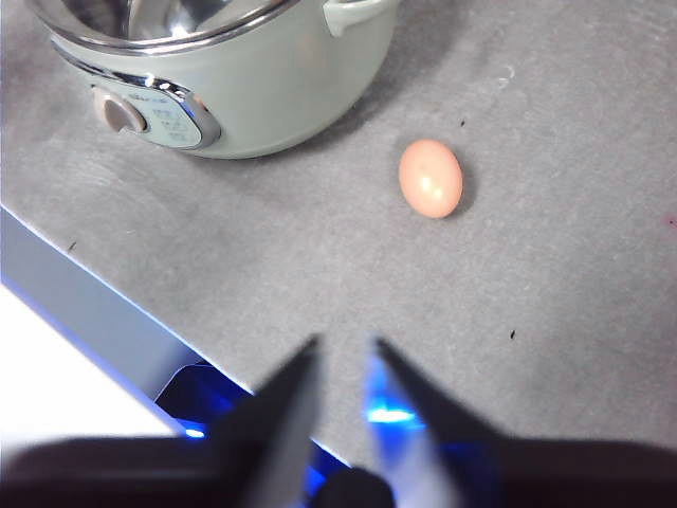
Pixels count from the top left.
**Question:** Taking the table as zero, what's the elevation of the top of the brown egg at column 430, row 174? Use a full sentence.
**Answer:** Measured up from the table, the highest point of the brown egg at column 430, row 174 is at 3.3 centimetres.

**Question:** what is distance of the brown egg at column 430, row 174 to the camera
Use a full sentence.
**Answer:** From the viewpoint of this photo, the brown egg at column 430, row 174 is 32.9 centimetres away.

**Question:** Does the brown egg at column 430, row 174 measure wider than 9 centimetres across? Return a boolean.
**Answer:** false

